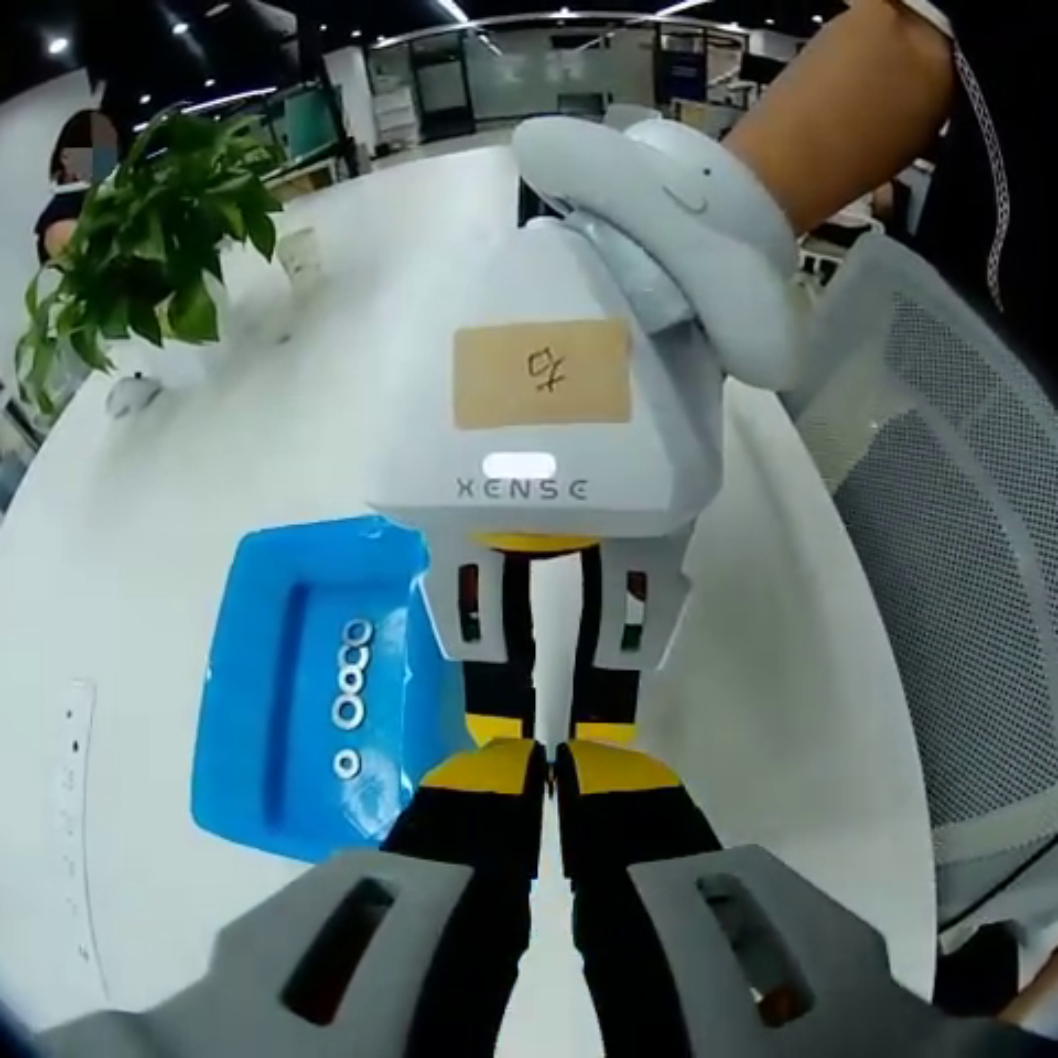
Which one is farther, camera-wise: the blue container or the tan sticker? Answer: The blue container.
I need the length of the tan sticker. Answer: 2.5 centimeters.
